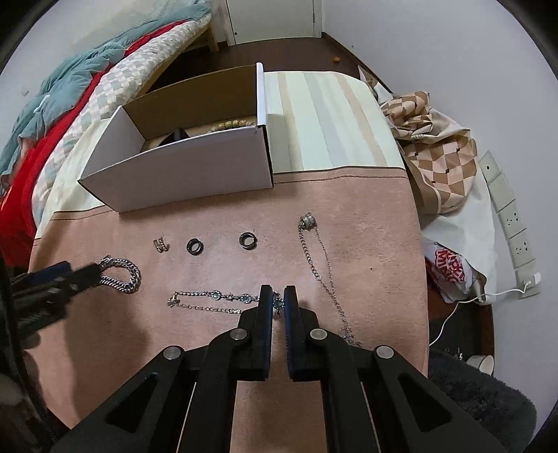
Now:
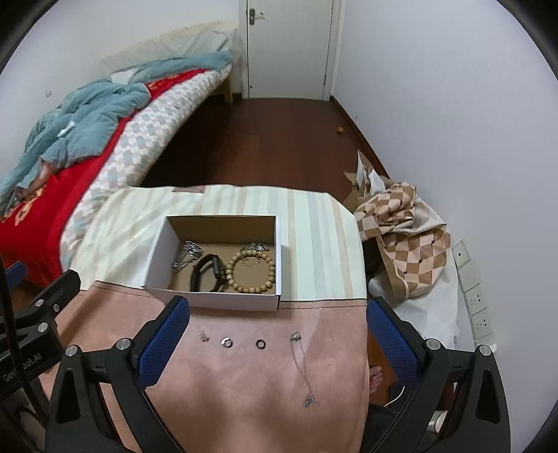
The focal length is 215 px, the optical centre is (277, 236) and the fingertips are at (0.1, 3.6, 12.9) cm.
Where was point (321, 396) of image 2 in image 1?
[365, 330]
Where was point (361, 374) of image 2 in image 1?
[424, 285]
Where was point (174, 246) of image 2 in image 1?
[135, 146]
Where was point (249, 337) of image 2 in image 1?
[230, 232]
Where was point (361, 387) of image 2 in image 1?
[425, 309]
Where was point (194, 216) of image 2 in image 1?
[153, 94]
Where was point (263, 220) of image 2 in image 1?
[240, 72]
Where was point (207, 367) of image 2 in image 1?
[166, 291]
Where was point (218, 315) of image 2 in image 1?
[183, 209]
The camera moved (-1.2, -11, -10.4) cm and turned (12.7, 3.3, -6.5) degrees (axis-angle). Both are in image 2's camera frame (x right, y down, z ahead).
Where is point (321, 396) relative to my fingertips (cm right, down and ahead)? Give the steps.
Match in image 1: (365, 330)
Lens distortion: too large to triangulate
Depth by eye ≈ 22.6 cm
Right of the camera ≈ 6.0 cm
Down from the camera ≈ 21.4 cm
Offset = (right, down, depth) - fingertips = (6.0, 21.4, 22.6) - (0.1, 3.6, 12.9) = (5.9, 17.8, 9.7) cm
Is that point where the fingertips would close? no
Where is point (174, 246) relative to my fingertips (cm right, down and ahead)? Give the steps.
Match in image 1: (135, 146)
Lens distortion: too large to triangulate
Depth by eye ≈ 33.4 cm
Right of the camera ≈ -17.4 cm
Down from the camera ≈ 1.7 cm
Offset = (right, down, depth) - fingertips = (-17.4, 1.7, 33.4) - (0.1, 3.6, 12.9) = (-17.5, -1.9, 20.5) cm
Is that point where the fingertips would close? no
